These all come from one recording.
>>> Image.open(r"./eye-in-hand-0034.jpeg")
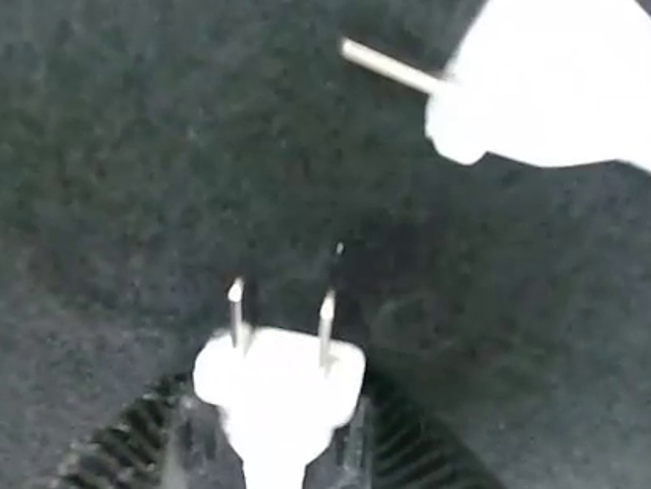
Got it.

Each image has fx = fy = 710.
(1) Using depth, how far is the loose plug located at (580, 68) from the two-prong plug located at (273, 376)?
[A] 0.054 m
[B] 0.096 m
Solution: [A] 0.054 m
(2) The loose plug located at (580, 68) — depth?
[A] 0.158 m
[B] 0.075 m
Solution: [B] 0.075 m
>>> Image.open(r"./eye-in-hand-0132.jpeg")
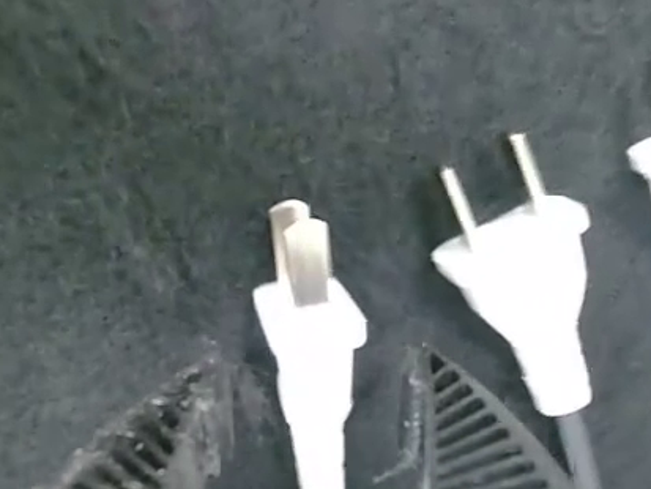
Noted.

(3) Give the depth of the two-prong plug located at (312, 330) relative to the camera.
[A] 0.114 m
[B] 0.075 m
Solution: [A] 0.114 m
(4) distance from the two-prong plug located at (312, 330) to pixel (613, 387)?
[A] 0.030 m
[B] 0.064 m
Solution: [B] 0.064 m
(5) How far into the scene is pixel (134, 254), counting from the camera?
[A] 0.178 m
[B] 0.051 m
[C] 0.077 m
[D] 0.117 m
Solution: [D] 0.117 m
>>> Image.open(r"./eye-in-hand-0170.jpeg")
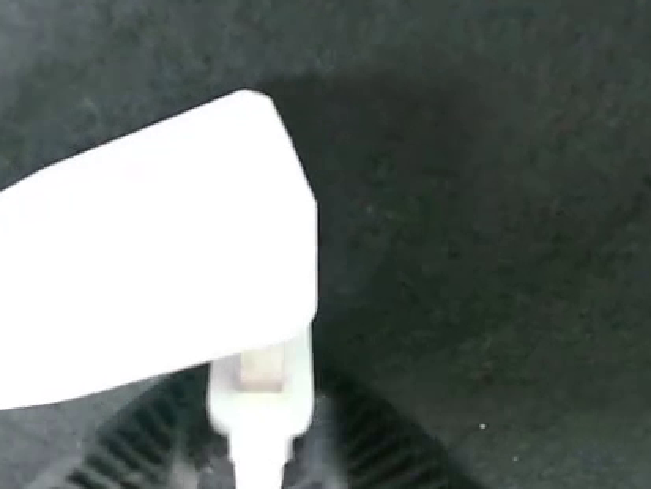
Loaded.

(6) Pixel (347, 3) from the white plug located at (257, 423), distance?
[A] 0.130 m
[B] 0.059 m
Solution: [B] 0.059 m
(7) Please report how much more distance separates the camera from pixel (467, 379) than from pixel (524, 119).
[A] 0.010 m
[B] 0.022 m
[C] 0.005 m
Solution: [B] 0.022 m
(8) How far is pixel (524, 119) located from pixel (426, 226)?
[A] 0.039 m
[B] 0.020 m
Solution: [B] 0.020 m
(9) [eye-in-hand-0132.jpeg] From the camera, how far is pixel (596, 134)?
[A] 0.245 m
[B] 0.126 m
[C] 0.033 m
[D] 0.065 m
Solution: [B] 0.126 m
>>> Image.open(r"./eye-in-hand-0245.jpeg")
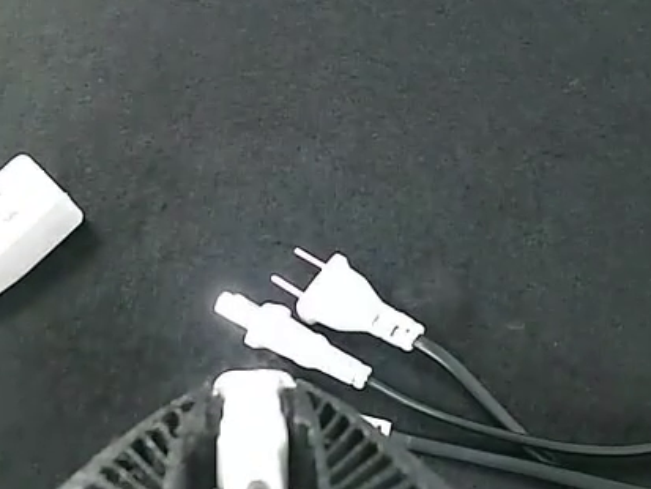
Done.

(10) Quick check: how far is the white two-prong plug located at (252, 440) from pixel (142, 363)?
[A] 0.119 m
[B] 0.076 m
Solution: [A] 0.119 m
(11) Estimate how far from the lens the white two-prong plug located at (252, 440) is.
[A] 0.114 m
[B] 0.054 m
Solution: [A] 0.114 m
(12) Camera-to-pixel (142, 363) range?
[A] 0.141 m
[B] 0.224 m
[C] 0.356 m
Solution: [B] 0.224 m
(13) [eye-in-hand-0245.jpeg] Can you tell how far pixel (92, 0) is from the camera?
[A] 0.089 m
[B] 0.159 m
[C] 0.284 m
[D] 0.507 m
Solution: [C] 0.284 m
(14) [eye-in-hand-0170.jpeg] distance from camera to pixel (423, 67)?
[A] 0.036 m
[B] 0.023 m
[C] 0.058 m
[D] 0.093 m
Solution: [D] 0.093 m
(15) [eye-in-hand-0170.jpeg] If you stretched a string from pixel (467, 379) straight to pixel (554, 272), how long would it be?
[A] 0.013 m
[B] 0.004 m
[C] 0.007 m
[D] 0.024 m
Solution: [D] 0.024 m
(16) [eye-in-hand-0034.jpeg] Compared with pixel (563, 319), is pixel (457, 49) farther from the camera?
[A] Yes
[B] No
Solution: [B] No
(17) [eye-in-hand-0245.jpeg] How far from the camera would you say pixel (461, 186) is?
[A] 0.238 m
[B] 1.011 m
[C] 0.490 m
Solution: [A] 0.238 m
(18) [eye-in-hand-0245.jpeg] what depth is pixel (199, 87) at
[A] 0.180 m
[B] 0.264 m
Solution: [B] 0.264 m
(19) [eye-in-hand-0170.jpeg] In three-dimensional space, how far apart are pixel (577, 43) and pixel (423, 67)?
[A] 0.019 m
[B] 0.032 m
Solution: [A] 0.019 m
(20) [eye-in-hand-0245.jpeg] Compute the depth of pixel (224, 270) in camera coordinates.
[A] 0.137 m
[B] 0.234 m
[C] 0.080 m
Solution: [B] 0.234 m
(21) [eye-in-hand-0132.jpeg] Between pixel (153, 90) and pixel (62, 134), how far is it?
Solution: 0.016 m
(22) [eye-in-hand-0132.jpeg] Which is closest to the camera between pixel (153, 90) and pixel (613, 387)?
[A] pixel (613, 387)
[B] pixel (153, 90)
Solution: [B] pixel (153, 90)
